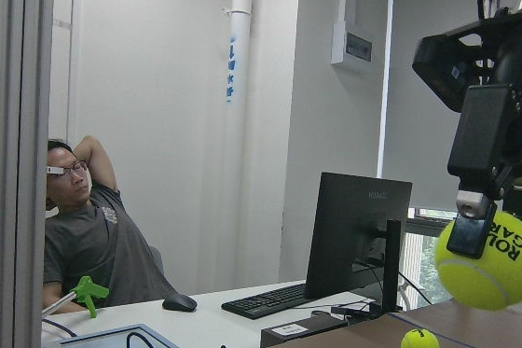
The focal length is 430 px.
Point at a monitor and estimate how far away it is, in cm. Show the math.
Position in the image: (351, 258)
Opposite edges: (351, 289), (366, 177)
Size in pixels = √((366 - 351)² + (289 - 177)²) = 113 px
Actual size ≈ 31.5 cm
Distance from the camera = focal length × actual size / size in pixels = 430 × 31.5 / 113 = 119.9 cm
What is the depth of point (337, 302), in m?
1.504
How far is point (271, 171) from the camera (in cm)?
253.8
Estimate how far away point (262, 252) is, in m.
2.592
